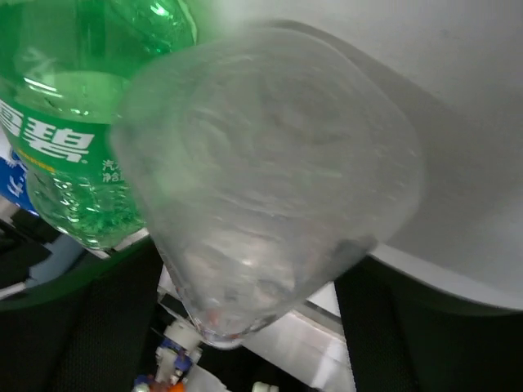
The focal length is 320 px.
Prompt: left shift needed to align gripper with the bottle near (x=71, y=53)? (yes/no)
Response: yes

